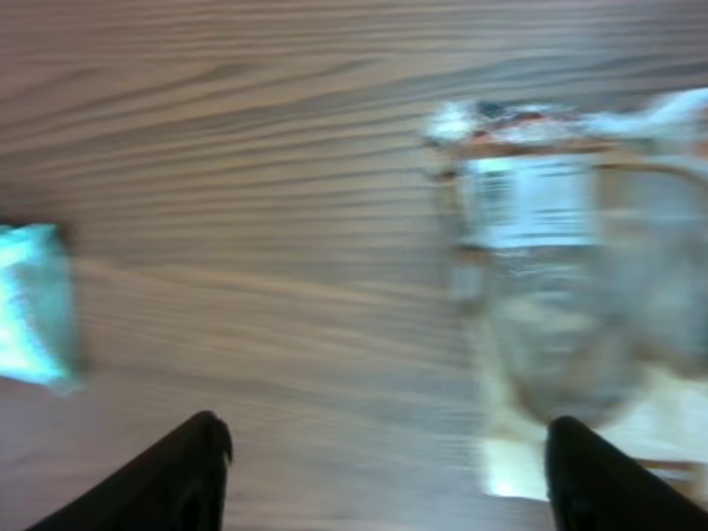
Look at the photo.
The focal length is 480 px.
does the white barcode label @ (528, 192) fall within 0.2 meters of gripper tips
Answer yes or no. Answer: yes
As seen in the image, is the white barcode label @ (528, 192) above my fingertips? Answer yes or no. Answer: yes
